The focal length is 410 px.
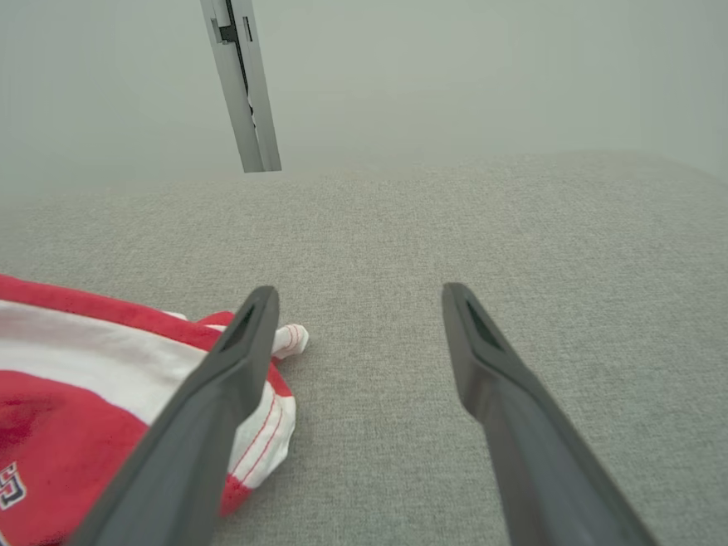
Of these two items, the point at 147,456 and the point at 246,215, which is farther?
the point at 246,215

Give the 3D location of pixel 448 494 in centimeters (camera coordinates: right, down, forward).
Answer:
(3.5, 9.1, 17.1)

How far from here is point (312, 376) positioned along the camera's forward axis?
0.214 meters

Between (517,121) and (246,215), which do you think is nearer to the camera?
(246,215)

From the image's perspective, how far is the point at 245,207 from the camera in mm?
365

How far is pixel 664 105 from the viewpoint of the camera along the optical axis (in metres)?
0.743

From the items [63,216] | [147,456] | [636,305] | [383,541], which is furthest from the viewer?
[63,216]

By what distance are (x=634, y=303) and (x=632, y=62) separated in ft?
2.157

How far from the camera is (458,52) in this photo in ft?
2.203

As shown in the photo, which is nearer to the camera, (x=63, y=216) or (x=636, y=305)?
(x=636, y=305)

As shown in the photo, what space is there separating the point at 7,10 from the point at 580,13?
925 mm

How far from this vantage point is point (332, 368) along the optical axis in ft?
0.711

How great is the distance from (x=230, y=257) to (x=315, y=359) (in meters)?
0.121

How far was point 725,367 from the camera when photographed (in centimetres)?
21.2

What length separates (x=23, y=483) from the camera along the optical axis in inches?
5.40

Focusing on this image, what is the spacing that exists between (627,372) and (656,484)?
0.055 m

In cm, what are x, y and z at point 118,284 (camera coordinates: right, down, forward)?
(-17.4, 0.8, 28.0)

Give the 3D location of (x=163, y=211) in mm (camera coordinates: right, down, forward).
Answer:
(-189, -58, 373)

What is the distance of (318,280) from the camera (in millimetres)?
272

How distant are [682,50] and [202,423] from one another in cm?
93.2

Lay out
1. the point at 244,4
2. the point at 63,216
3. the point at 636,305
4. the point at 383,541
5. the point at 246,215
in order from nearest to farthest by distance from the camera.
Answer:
the point at 383,541 < the point at 636,305 < the point at 246,215 < the point at 63,216 < the point at 244,4

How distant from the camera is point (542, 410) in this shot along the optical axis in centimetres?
7.2

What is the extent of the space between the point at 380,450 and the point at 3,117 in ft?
3.034
